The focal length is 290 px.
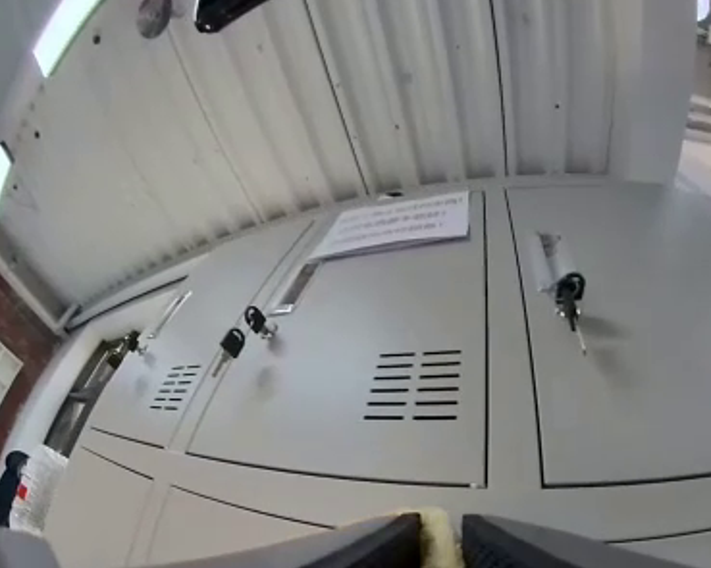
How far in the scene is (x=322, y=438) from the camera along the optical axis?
0.185 metres

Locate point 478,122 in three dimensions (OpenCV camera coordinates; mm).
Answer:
(513, -780, 1257)

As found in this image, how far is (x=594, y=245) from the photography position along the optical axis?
23.9cm

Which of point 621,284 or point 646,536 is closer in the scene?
point 646,536

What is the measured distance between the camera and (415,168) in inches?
58.49

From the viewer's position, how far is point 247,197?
1850 millimetres

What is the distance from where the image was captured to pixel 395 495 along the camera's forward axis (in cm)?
13.3

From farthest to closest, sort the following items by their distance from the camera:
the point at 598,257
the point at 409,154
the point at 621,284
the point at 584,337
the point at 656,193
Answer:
the point at 409,154, the point at 656,193, the point at 598,257, the point at 621,284, the point at 584,337

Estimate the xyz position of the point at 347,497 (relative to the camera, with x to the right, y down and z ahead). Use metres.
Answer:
(-0.012, 0.122, 0.144)

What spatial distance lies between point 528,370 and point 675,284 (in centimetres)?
17.6

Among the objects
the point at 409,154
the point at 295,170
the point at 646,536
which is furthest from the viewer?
the point at 295,170

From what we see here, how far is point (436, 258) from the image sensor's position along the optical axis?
0.309m

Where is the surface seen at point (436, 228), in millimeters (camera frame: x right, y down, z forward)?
(96, -72, 360)

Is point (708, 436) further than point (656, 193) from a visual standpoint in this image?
No

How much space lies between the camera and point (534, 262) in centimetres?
24.7

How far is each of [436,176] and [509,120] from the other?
443mm

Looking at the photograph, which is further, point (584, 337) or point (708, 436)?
point (584, 337)

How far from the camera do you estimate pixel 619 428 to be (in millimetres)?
103

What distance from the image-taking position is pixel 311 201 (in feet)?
5.777

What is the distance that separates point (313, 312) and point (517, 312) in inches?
7.89

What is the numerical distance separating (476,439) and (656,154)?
1.468 meters

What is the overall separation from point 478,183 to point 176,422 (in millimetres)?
1453

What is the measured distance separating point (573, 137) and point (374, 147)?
0.953m
